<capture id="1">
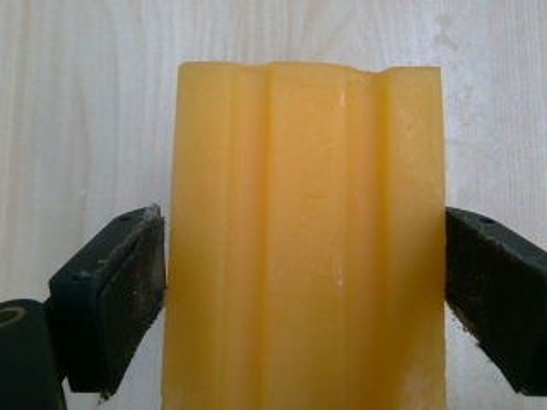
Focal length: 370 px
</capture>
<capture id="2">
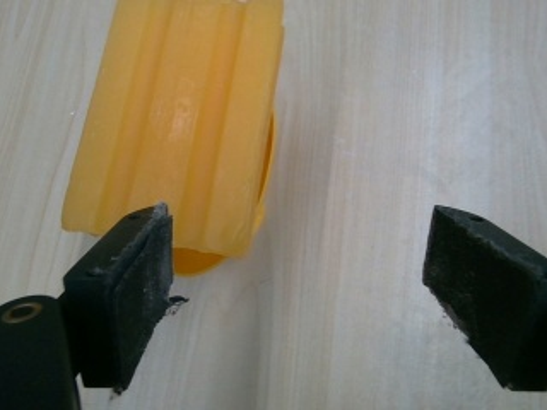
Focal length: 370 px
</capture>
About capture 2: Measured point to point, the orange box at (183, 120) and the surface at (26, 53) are 18.8 centimeters apart.
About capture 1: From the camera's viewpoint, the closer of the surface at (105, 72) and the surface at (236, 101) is the surface at (236, 101).
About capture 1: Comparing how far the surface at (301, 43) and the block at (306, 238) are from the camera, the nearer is the block at (306, 238).
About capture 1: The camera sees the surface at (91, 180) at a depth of 18.3 centimeters.
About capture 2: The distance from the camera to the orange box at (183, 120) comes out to 14.2 centimeters.
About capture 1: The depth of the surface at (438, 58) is 19.0 centimeters.
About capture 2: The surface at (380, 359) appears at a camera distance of 20.1 centimeters.
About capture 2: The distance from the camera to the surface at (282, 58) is 24.0 centimeters.
